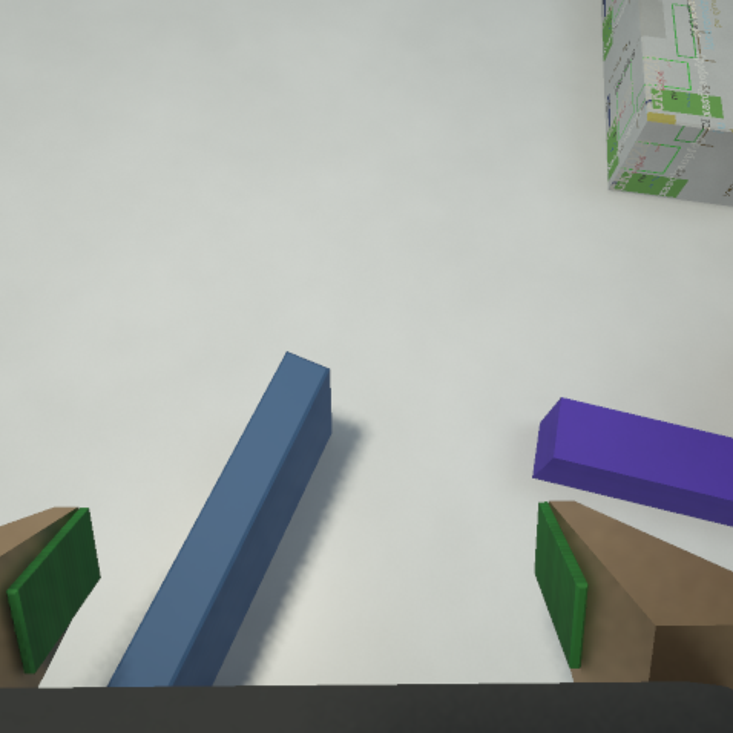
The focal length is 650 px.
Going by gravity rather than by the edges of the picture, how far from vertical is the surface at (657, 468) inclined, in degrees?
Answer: 90
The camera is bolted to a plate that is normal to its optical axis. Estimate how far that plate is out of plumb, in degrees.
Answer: 65
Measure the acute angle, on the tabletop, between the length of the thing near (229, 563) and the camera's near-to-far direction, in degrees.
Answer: 18
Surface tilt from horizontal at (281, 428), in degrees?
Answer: 0
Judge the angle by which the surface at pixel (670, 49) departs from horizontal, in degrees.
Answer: 0
